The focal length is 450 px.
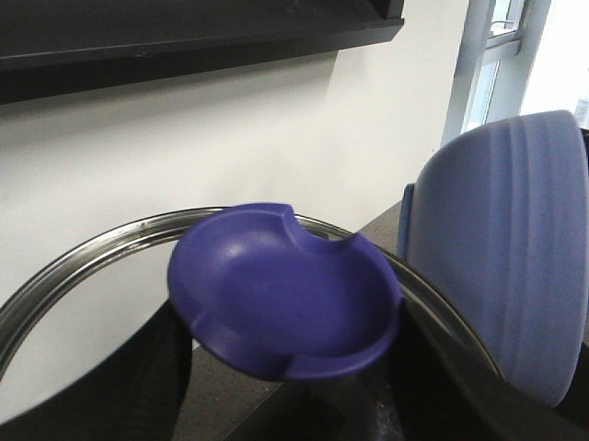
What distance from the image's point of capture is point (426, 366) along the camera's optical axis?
0.08 meters

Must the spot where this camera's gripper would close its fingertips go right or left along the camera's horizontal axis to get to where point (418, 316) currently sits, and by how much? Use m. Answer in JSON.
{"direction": "right", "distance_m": 0.027}

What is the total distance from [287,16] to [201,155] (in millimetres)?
140

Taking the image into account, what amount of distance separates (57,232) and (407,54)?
51.8cm

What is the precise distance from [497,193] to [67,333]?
1.049ft

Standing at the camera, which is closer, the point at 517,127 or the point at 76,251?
the point at 76,251

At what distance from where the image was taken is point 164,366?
3.23 inches

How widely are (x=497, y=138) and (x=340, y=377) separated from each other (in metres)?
0.16

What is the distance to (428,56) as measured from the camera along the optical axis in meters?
0.71

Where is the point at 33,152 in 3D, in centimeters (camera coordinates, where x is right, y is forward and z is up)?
(-16.8, 29.4, 3.2)

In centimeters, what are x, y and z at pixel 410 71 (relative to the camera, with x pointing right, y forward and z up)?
(17.2, 67.6, 19.5)

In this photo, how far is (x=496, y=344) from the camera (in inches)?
7.62

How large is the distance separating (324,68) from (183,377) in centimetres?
47.2

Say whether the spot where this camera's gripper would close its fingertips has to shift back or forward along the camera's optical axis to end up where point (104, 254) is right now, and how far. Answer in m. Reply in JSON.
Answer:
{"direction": "forward", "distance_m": 0.046}

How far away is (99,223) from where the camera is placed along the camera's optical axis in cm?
34.7

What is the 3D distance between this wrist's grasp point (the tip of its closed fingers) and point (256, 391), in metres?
0.36

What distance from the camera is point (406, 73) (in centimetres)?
66.8

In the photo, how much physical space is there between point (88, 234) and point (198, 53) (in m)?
0.16

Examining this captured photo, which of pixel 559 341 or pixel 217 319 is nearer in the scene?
pixel 217 319

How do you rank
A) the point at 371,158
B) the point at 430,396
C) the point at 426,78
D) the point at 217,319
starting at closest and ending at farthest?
the point at 430,396 → the point at 217,319 → the point at 371,158 → the point at 426,78

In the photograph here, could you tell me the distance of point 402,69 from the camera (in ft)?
2.14

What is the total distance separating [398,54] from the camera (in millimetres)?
629

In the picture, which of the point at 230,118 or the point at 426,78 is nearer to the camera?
the point at 230,118

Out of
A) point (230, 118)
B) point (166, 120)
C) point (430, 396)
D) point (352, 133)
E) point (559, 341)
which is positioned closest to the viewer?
point (430, 396)

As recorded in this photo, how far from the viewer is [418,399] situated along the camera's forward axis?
0.07 m

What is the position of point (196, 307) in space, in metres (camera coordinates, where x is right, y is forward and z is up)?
(-0.021, 0.099, -0.023)

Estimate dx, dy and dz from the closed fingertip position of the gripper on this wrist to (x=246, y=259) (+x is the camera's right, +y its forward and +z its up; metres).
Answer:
(-0.013, 0.007, 0.017)
